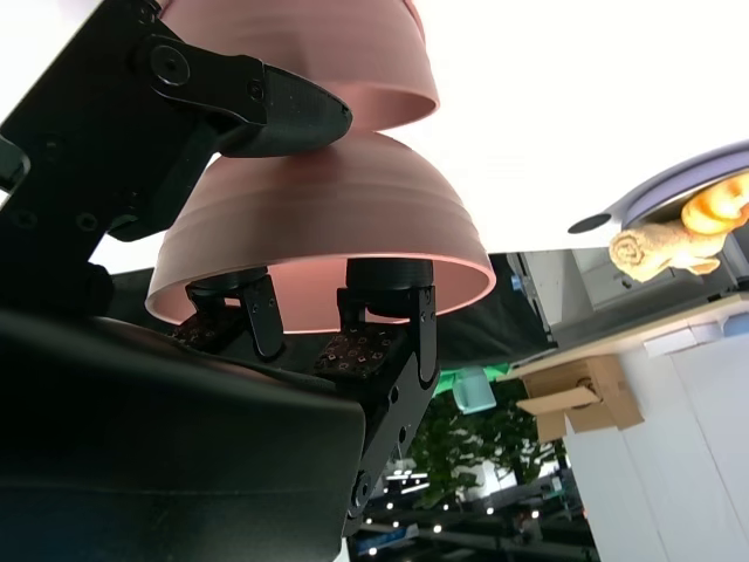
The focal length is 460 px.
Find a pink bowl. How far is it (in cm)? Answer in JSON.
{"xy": [359, 198], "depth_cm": 11.9}
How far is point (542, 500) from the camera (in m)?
4.202
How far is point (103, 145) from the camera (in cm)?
6.7
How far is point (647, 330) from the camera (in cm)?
160.8
